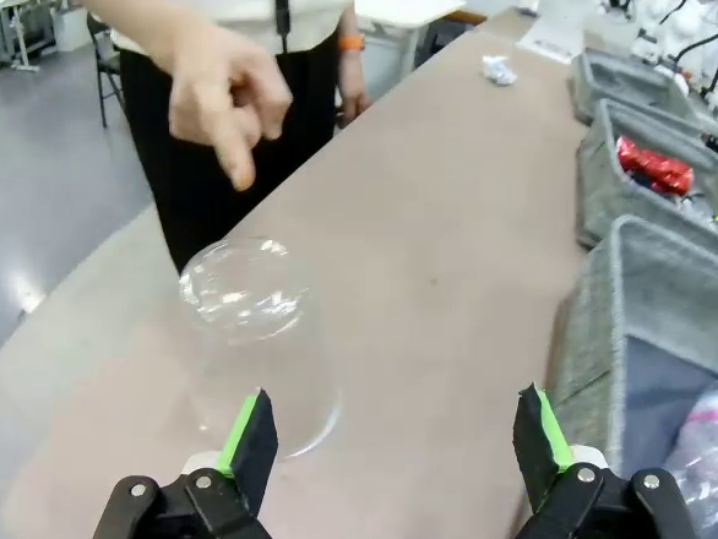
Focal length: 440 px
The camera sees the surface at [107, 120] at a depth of 2290 mm.
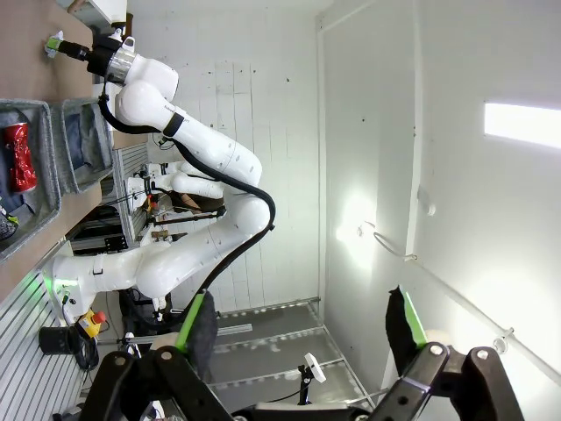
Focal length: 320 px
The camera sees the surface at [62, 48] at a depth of 503 mm.
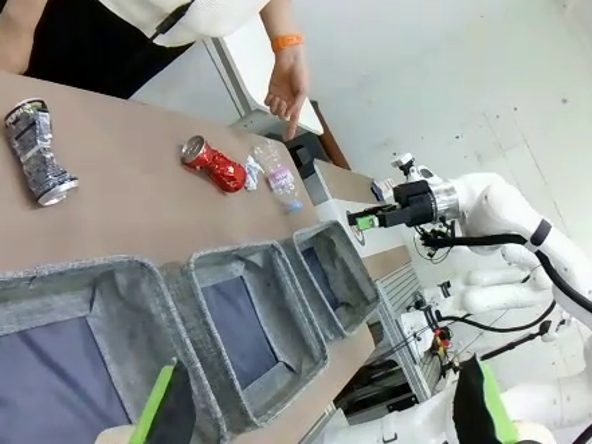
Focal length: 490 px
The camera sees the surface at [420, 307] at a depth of 2212 mm.
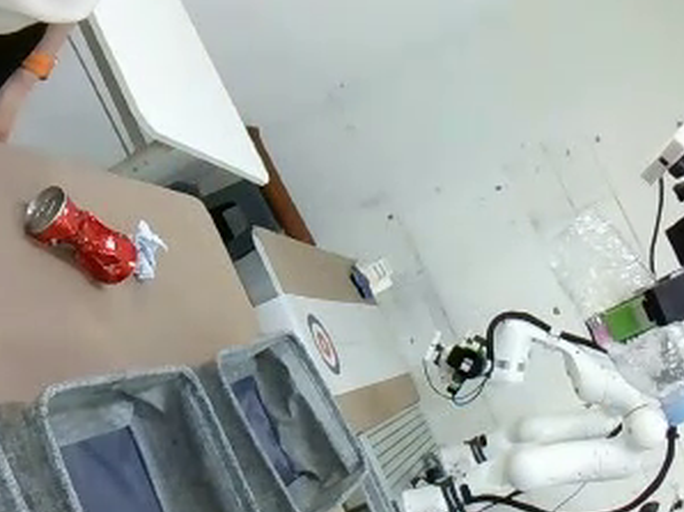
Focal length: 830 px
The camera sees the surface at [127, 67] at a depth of 1319 mm.
